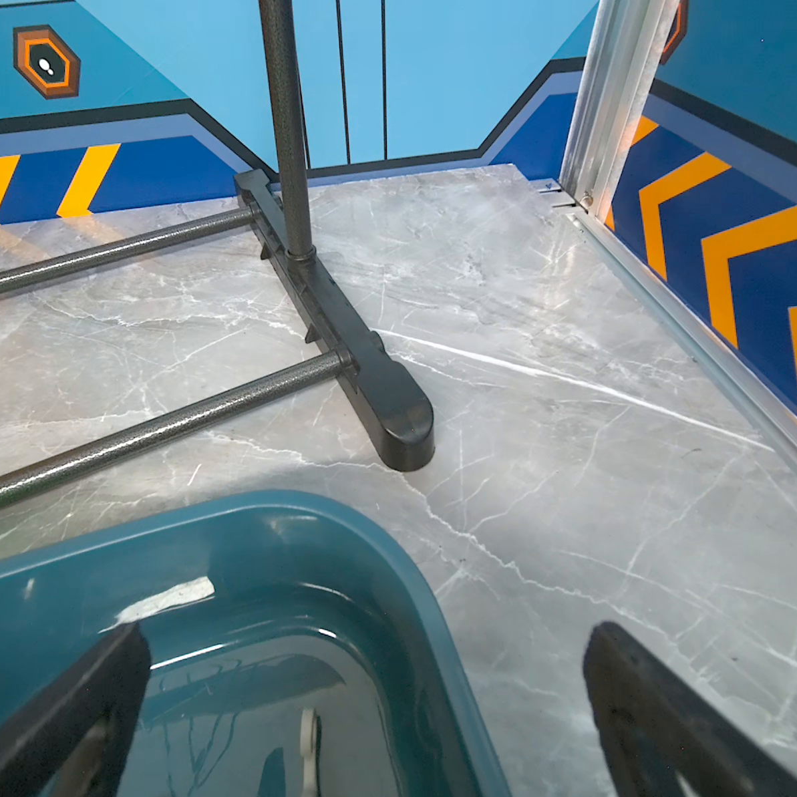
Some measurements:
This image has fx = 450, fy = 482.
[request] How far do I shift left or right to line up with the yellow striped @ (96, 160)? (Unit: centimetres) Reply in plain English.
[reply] Taken left-right from the claw, the yellow striped @ (96, 160) is located 23.9 cm to the left.
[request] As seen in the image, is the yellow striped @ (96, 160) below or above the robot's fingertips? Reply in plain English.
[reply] In the image, the yellow striped @ (96, 160) is above the robot's fingertips.
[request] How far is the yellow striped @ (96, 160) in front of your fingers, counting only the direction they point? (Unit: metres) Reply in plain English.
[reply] Moving straight along its axis, the tool tip reaches the level of the yellow striped @ (96, 160) after 0.369 m.
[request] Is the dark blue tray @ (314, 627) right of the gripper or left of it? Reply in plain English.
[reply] Measured against the claw, the dark blue tray @ (314, 627) lies left.
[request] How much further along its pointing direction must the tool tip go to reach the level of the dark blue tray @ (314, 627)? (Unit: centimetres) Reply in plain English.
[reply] In the gripper's forward direction, the gap from the tips to the dark blue tray @ (314, 627) measures 4.7 cm.
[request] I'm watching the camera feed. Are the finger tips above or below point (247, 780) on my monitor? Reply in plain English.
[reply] In the shot, the finger tips are above point (247, 780).
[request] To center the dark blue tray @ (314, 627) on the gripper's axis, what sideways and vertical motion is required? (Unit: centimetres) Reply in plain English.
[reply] The in-plane displacement from the gripper axis to the dark blue tray @ (314, 627) amounts to 2.0 cm to the left and 5.6 cm down.
